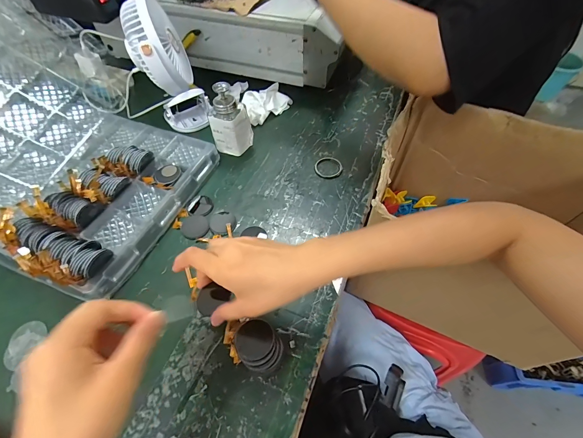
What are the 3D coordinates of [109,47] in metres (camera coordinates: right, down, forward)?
(-0.435, -0.409, 0.691)

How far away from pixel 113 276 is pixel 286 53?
493 millimetres

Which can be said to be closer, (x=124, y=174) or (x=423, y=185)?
(x=124, y=174)

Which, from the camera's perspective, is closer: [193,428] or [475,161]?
[193,428]

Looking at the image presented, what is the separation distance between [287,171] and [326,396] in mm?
370

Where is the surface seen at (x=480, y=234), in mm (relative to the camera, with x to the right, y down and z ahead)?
(181, 15, 278)

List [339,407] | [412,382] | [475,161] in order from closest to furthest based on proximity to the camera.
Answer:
[339,407] → [412,382] → [475,161]

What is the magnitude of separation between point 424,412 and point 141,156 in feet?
2.02

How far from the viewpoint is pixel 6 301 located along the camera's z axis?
0.38m

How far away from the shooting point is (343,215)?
1.482ft

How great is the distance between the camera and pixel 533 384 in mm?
891

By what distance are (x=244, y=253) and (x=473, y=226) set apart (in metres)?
0.22

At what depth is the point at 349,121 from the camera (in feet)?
1.91

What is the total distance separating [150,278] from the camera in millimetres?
399

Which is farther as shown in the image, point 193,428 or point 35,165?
point 35,165

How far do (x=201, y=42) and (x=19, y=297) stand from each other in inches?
22.09

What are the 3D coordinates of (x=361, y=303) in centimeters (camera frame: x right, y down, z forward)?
(14.9, 18.1, 61.9)

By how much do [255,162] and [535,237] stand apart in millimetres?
407

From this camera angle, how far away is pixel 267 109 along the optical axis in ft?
1.94

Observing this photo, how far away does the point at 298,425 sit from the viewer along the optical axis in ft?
0.99

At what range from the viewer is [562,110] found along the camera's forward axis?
174.7 centimetres

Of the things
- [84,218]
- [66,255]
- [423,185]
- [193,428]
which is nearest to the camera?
[193,428]

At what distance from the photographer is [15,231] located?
38.4 cm
